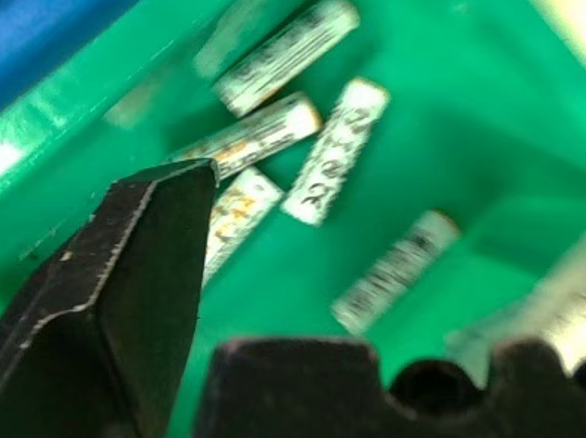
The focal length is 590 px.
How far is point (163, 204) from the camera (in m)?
0.075
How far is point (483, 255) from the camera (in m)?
0.188
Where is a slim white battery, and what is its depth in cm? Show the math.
Pixel: (389, 279)
Opposite edges: (342, 324), (448, 219)
Size in the image = sqrt((448 - 342)^2 + (324 - 219)^2) = 149 px
Real size: about 4.9 cm
Distance = focal length * real size / size in the image = 590 * 4.9 / 149 = 19.4 cm
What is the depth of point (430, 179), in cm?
19.8
